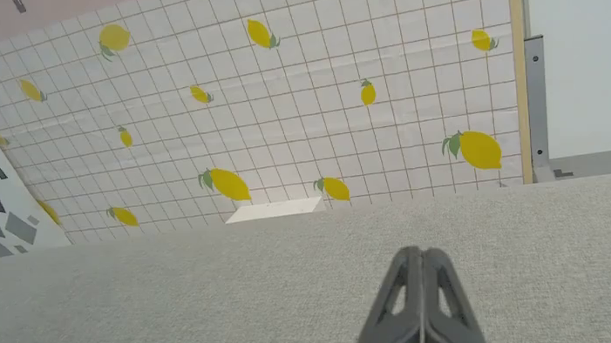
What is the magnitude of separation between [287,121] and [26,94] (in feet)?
2.10

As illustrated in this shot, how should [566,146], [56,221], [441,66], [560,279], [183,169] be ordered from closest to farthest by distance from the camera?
[560,279] → [441,66] → [566,146] → [183,169] → [56,221]

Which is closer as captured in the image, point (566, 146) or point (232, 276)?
point (232, 276)

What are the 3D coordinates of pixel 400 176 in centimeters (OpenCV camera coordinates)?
(20.8, 0.9, 93.3)

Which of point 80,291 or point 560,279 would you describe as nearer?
point 560,279

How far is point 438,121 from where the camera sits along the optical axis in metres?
0.85

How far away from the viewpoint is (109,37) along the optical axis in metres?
1.03

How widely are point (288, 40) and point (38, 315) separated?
0.64 m

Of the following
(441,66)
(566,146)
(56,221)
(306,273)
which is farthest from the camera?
(56,221)

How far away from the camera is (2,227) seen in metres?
1.46

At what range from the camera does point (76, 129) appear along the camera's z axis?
1174mm

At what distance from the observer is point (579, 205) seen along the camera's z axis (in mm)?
300

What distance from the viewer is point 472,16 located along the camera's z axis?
2.453 feet

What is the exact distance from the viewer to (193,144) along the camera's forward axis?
1084 millimetres

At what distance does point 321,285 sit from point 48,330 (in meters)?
0.23

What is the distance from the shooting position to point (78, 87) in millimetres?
1114

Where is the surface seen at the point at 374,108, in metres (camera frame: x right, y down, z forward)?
(0.142, -0.130, 0.888)

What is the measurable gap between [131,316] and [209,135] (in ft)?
2.40

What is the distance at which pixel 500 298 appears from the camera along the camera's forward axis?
23.2 centimetres

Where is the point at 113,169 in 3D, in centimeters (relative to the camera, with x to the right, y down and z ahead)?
(-46.5, 0.0, 119.9)

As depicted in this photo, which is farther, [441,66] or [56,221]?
[56,221]

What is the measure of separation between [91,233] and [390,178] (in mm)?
879

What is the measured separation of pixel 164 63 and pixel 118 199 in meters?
0.43
